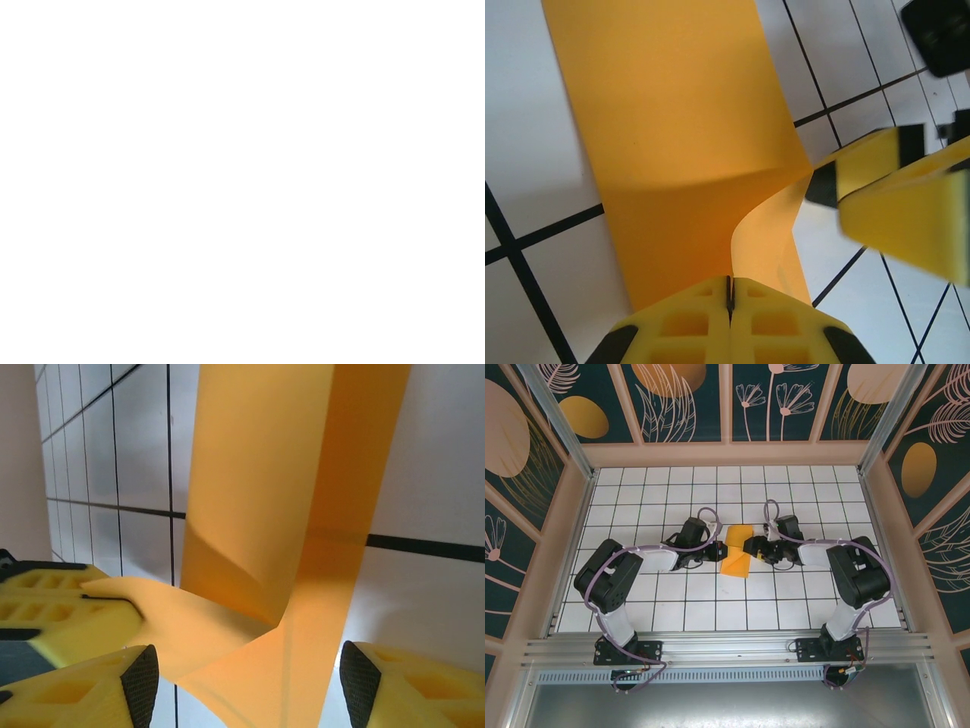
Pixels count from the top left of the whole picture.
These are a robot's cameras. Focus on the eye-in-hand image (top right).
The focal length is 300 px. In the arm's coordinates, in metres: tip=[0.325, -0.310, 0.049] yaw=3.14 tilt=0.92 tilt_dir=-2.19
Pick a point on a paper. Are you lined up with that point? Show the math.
Paper: at (674, 136)
Spot straight below the gripper: (671, 284)
Gap right in the image ≈ -0.002 m
Gap up in the image ≈ 0.065 m
Image right, in the arm's axes = (cos(yaw), sin(yaw)) = (cos(3.14), sin(3.14)) = (-1.000, 0.002)
Image up, in the arm's axes = (-sin(yaw), cos(yaw)) = (-0.002, -1.000)
Move = gap right · image right + gap up · image up = -0.002 · (-1.000, 0.002) + 0.065 · (-0.002, -1.000) = (0.002, -0.065) m
New position = tip + move = (0.325, -0.310) + (0.002, -0.065) = (0.327, -0.375) m
Distance to move = √(0.002² + (-0.065)²) = 0.065 m
Lined up (within 0.02 m)? 0.065 ≥ 0.02, so no
